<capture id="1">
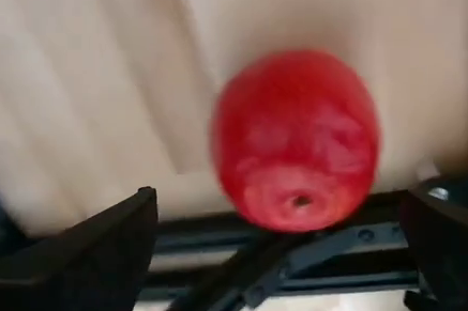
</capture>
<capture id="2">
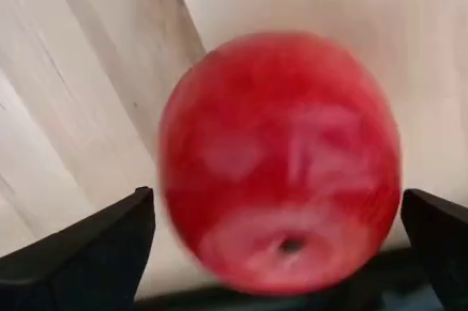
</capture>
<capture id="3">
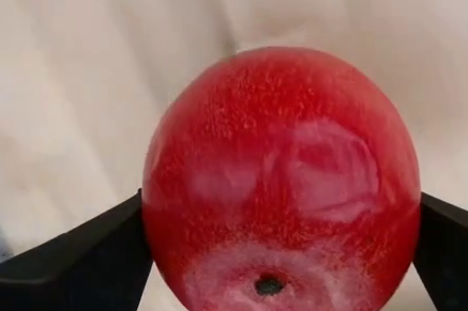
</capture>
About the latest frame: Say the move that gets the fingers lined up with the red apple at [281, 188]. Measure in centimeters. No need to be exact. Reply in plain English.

The offset is 0 centimetres left and 2 centimetres up.

